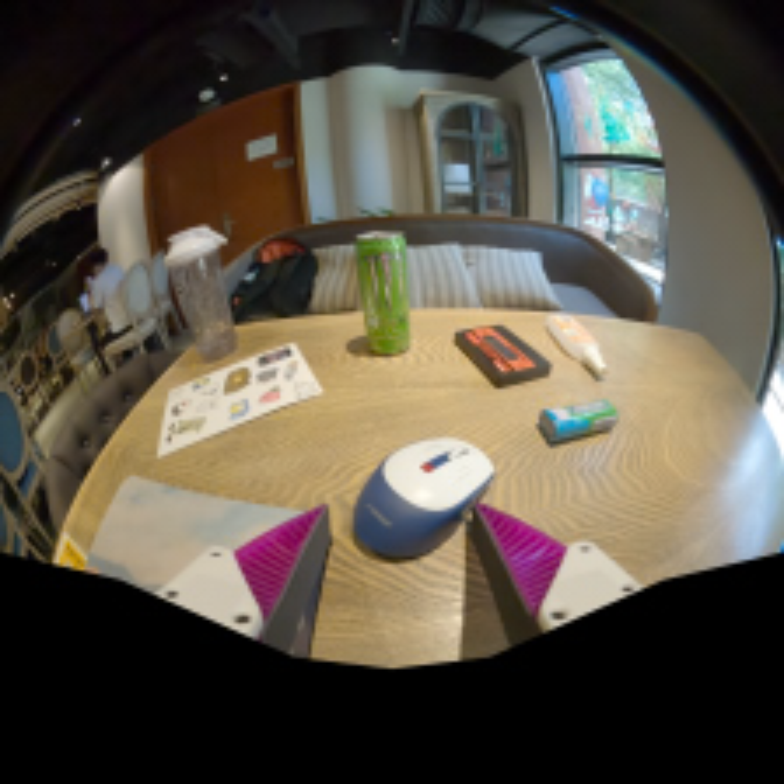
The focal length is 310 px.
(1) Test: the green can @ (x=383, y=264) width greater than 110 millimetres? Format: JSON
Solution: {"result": false}
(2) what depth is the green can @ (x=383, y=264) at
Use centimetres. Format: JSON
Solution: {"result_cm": 32.1}
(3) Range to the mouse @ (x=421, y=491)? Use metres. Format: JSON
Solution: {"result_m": 0.183}
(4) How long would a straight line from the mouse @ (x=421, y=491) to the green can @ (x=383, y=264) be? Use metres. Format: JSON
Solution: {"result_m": 0.247}
